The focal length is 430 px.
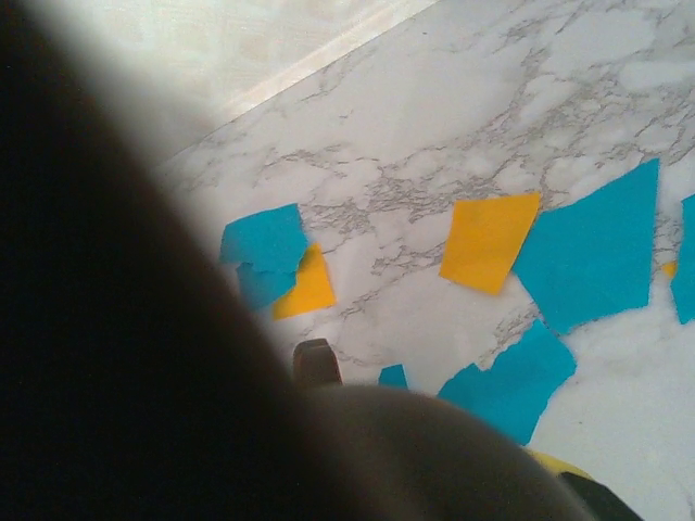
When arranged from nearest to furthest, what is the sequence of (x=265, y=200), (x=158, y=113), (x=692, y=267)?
(x=692, y=267), (x=265, y=200), (x=158, y=113)

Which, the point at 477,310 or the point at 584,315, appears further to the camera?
the point at 477,310

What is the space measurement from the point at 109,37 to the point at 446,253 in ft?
0.962

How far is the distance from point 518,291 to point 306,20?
0.840ft

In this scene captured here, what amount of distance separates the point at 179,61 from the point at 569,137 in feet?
0.969

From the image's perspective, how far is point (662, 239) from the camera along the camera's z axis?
207mm

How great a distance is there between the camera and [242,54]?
1.137 feet

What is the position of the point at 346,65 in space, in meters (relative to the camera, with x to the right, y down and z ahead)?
(0.000, -0.166, 0.357)

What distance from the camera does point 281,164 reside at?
1.174 feet

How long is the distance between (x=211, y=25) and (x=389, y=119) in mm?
152

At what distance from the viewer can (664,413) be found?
186 mm

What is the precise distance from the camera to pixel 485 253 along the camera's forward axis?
24.8 cm

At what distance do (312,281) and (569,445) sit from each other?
0.181 meters

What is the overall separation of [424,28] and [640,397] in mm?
287

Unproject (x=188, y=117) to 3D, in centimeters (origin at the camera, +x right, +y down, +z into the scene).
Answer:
(-14.9, -13.8, 40.0)

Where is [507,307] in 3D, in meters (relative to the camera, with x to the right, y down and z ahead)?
(0.088, 0.024, 0.233)

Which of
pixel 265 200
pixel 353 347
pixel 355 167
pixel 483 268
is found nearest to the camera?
pixel 483 268

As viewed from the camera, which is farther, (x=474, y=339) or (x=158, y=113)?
(x=158, y=113)

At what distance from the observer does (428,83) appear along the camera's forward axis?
30.8 centimetres

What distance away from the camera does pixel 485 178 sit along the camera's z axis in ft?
0.862

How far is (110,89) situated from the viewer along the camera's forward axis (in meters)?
0.357

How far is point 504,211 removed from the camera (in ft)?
0.822

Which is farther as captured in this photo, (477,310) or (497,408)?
(477,310)
